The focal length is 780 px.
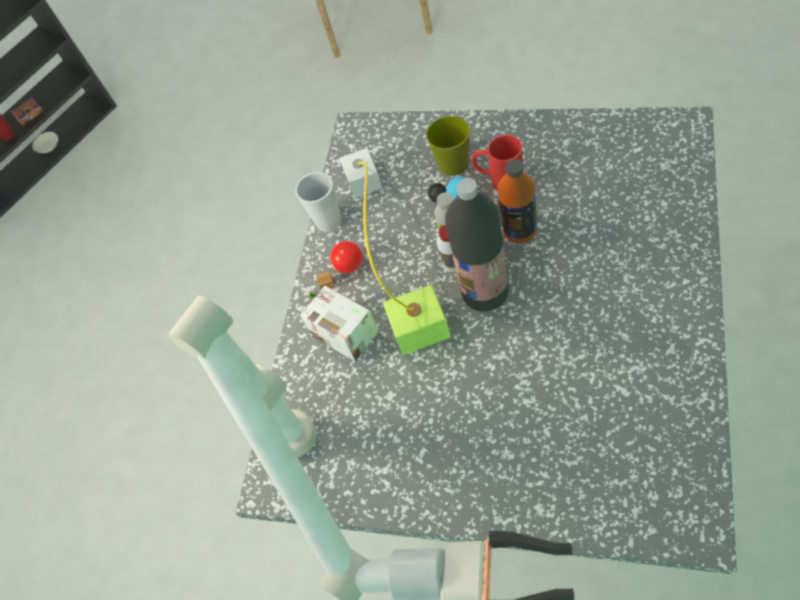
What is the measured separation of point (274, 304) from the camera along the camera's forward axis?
2.59m

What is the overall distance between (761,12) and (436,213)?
206.8 centimetres

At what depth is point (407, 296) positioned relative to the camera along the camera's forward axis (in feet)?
4.59

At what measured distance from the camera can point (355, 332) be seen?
1.38 metres

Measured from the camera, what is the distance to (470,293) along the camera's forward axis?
1.39 m

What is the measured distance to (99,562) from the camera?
7.362 feet

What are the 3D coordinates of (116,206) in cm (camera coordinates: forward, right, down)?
(295.0, -106.6, -35.2)

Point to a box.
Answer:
(340, 323)

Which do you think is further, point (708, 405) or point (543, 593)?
point (708, 405)

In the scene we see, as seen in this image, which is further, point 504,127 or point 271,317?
point 271,317

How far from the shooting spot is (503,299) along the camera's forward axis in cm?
142.8

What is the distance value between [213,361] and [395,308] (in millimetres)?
428

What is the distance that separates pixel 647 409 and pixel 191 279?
72.00 inches

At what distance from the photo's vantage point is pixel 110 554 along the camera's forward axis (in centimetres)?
225.0

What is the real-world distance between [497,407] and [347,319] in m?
0.30

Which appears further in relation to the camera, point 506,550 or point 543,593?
point 506,550

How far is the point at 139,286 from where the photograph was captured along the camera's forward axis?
2.73m

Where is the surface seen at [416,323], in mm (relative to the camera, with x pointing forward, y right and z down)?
(1369, 29, 41)

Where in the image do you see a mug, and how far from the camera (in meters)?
(499,151), 1.545 meters
